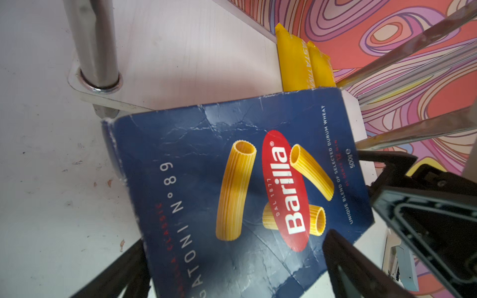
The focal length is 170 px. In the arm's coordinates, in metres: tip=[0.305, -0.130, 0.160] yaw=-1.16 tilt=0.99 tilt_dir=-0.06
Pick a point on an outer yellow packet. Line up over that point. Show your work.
Outer yellow packet: pixel (294, 55)
Going straight down, the gripper lands at: (232, 241)
Offset right in the image ≈ 0.159 m
Offset up in the image ≈ 0.278 m
Image right, in the arm's axes = (cos(yaw), sin(yaw)) = (cos(-1.16), sin(-1.16)) = (0.399, -0.917)
Image up, in the arm's axes = (-sin(yaw), cos(yaw)) = (0.917, 0.399)
Move = offset right × image right + offset up × image up = 0.159 × (0.399, -0.917) + 0.278 × (0.917, 0.399) = (0.318, -0.035) m
New position = tip + move = (0.305, -0.130) + (0.318, -0.035) = (0.623, -0.165) m
Distance to move = √(0.318² + (-0.035)²) = 0.320 m
Lined up before moving (within 0.02 m)? 0.320 ≥ 0.02, so no
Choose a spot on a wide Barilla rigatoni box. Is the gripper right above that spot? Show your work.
Wide Barilla rigatoni box: pixel (242, 176)
Going straight down, the gripper lands at: (232, 241)
Offset right in the image ≈ 0.003 m
Offset up in the image ≈ 0.036 m
Image right, in the arm's axes = (cos(yaw), sin(yaw)) = (cos(-1.16), sin(-1.16)) = (0.399, -0.917)
Image up, in the arm's axes = (-sin(yaw), cos(yaw)) = (0.917, 0.399)
Move = offset right × image right + offset up × image up = 0.003 × (0.399, -0.917) + 0.036 × (0.917, 0.399) = (0.034, 0.012) m
New position = tip + move = (0.305, -0.130) + (0.034, 0.012) = (0.339, -0.118) m
Distance to move = √(0.034² + 0.012²) = 0.036 m
Lined up (within 0.02 m)? 0.036 ≥ 0.02, so no
